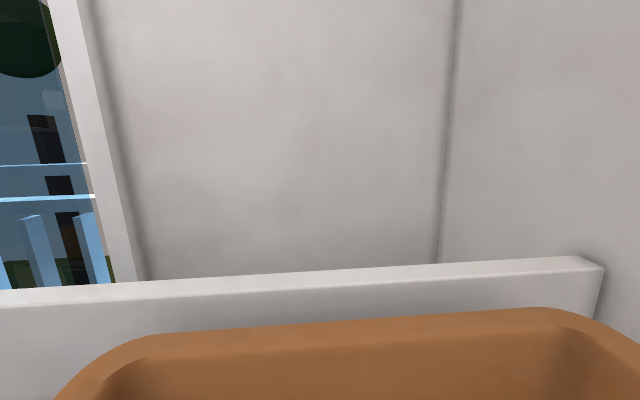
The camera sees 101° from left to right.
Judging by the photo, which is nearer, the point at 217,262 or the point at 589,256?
the point at 589,256

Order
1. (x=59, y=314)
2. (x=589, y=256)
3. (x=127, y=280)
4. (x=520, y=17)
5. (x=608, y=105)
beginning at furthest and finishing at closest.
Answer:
(x=127, y=280) → (x=520, y=17) → (x=589, y=256) → (x=608, y=105) → (x=59, y=314)

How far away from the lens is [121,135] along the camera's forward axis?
80.9cm

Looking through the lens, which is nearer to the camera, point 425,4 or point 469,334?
point 469,334

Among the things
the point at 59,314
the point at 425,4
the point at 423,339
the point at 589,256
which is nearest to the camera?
the point at 423,339

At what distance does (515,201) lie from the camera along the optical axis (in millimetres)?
601

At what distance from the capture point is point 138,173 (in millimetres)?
839

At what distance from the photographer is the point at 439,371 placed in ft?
0.90

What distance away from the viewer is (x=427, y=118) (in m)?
0.86

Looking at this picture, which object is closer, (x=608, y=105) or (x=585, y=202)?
(x=608, y=105)

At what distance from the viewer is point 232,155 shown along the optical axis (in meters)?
0.84

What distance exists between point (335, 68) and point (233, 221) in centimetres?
59.3

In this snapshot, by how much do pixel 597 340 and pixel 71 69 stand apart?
3.780 ft

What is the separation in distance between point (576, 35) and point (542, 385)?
21.69 inches

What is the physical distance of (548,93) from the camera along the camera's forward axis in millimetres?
509

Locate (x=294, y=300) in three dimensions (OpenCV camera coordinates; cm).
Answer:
(-3.9, 15.2, 39.8)

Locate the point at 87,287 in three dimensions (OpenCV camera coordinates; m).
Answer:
(-0.363, 0.137, 0.411)

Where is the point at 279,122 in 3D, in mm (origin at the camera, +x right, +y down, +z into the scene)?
(-128, -245, 831)

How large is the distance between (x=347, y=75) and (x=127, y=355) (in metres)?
0.82

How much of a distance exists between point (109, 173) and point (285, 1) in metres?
0.72

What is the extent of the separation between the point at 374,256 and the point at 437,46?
715 mm

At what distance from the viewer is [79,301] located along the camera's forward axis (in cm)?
37.7

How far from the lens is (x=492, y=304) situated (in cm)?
42.4
